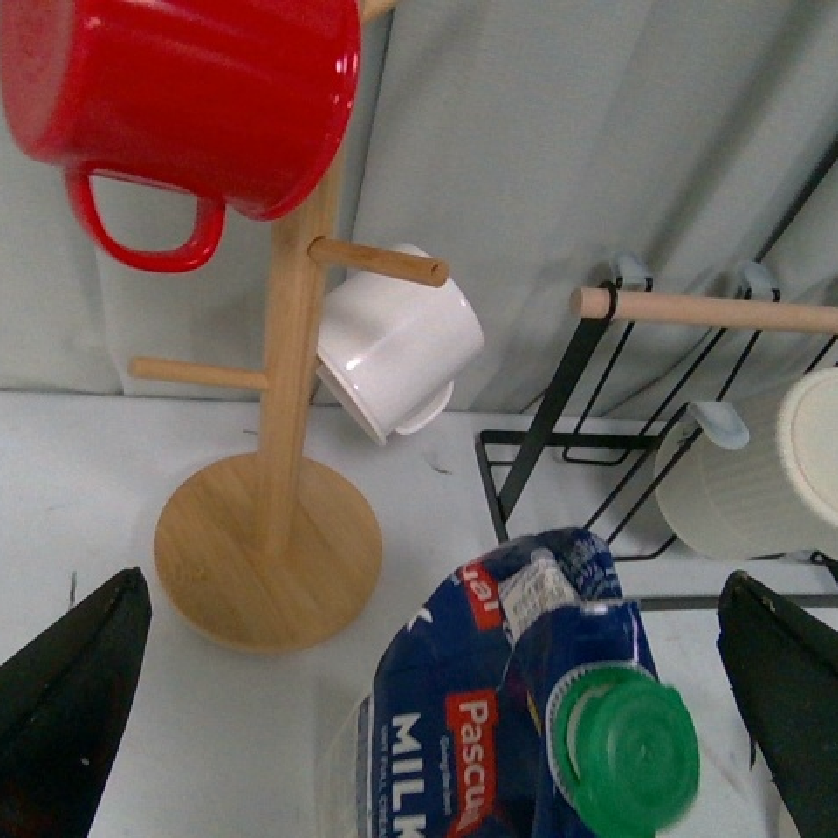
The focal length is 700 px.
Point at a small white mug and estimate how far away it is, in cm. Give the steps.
Pixel: (821, 475)
Edges: (776, 389), (800, 548)
Apparent size = √((800 - 776)² + (548 - 389)²) = 161 px
Real size ≈ 7.2 cm
Distance = focal length · real size / apparent size = 700 · 7.2 / 161 = 31.3 cm
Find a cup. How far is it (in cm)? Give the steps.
Pixel: (220, 103)
Edges: (14, 136), (341, 136)
Apparent size = 341 - 14 = 327 px
Real size ≈ 8.0 cm
Distance = focal length · real size / apparent size = 700 · 8.0 / 327 = 17.1 cm
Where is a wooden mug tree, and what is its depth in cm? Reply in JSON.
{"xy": [266, 536], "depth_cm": 36.6}
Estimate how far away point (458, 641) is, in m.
0.223
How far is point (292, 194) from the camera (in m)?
0.190
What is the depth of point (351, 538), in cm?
39.7
